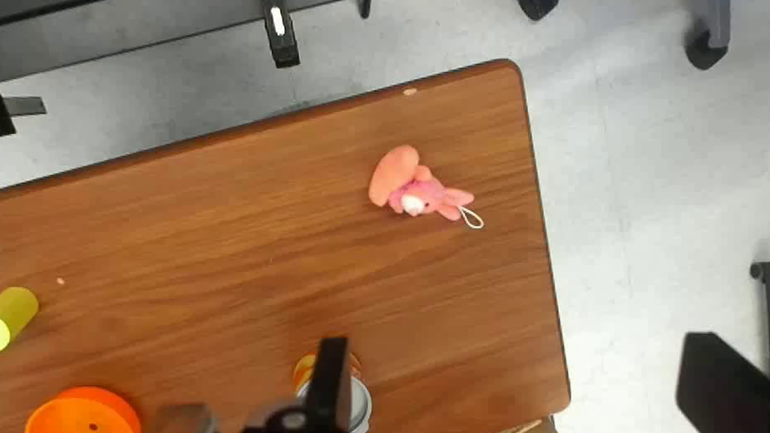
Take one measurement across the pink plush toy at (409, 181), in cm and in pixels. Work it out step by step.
True size ~ 8.3 cm
Opposite edges: (375, 169), (469, 203)
Size in pixels = sqrt((469 - 375)**2 + (203 - 169)**2) = 100 px
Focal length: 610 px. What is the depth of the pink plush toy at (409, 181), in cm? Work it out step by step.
Depth = focal length * true size / size in pixels = 610 * 8.3 / 100 = 50.6 cm
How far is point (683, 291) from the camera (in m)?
1.42
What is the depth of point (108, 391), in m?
0.51
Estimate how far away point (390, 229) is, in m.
0.52
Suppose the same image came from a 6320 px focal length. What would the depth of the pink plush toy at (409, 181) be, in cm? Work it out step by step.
Depth = focal length * true size / size in pixels = 6320 * 8.3 / 100 = 524.6 cm
